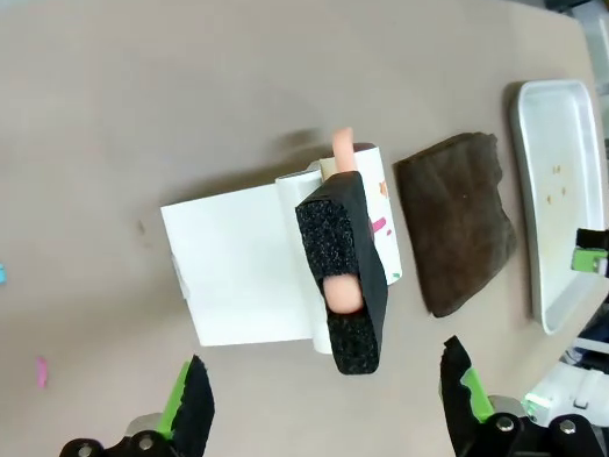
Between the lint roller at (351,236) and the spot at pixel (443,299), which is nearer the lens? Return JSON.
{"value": "lint roller at (351,236)"}

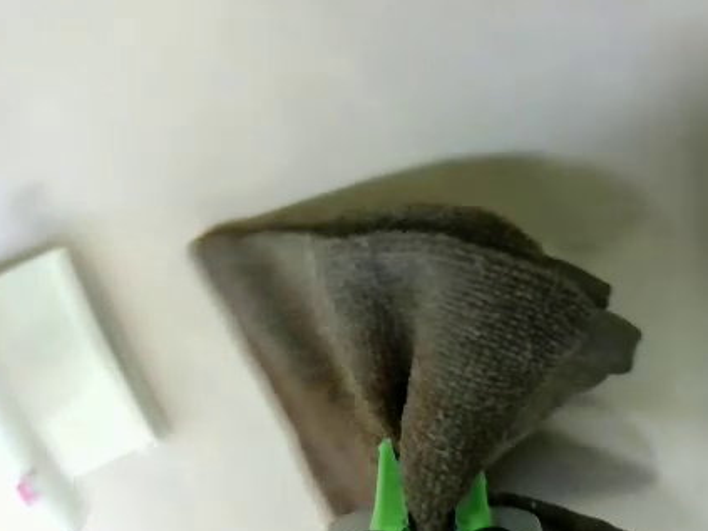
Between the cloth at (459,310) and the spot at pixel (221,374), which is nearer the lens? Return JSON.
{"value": "cloth at (459,310)"}

